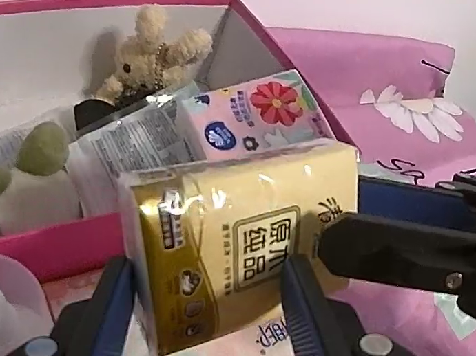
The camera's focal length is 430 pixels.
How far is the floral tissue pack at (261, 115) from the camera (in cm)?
23.5
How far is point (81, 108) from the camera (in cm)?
27.8
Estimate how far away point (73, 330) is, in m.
0.085
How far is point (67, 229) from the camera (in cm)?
16.3
